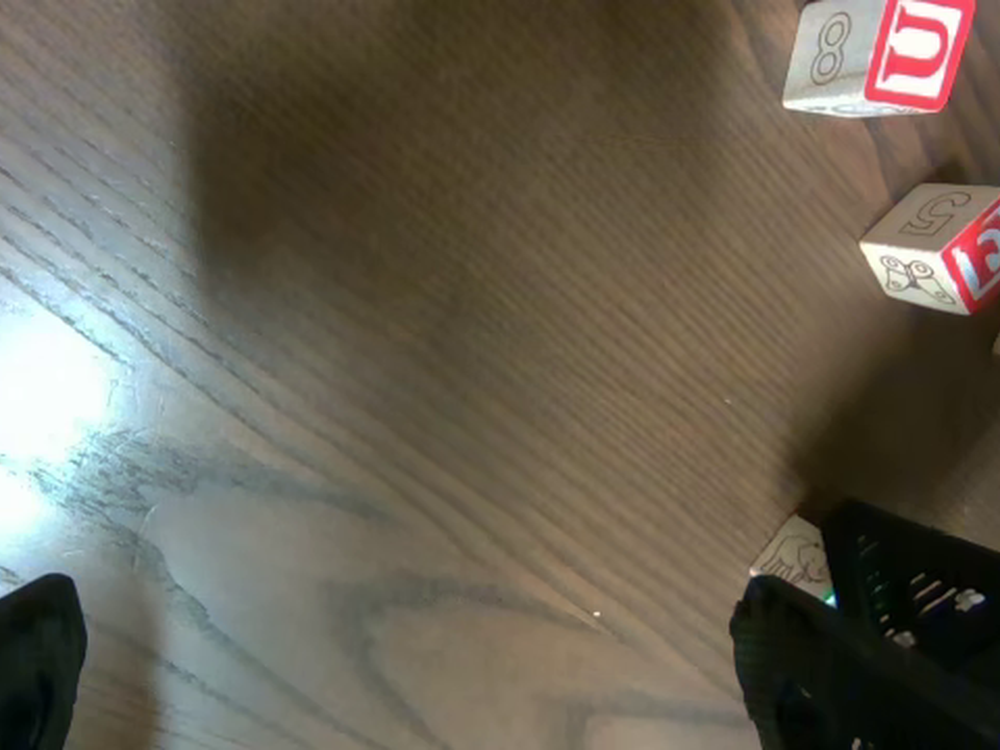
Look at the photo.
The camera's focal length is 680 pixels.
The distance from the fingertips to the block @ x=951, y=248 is 22.2 cm.
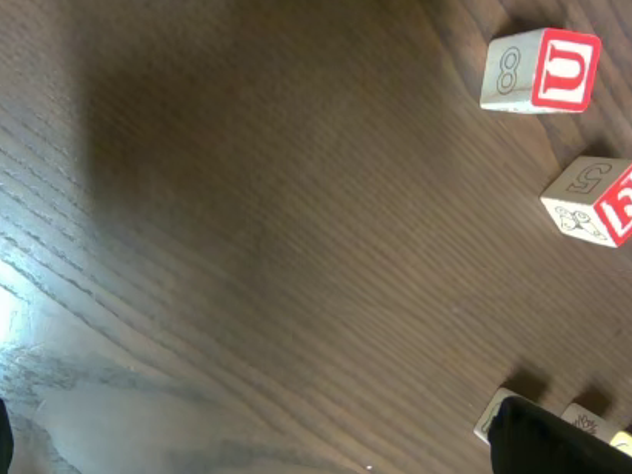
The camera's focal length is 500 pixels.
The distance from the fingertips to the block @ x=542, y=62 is 19.4 cm.
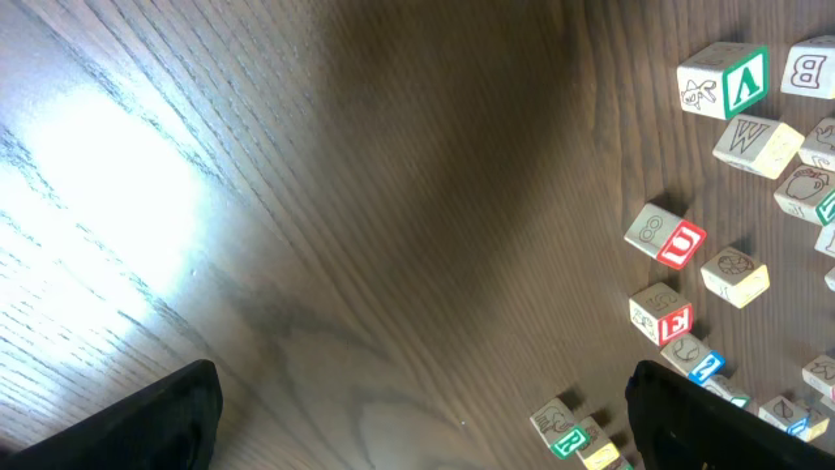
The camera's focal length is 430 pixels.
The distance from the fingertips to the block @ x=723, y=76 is 24.3 cm.
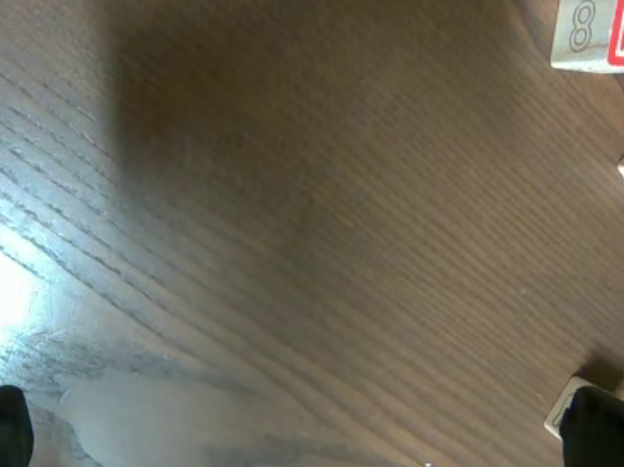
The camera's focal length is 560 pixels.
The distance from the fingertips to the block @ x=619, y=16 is 19.3 cm.
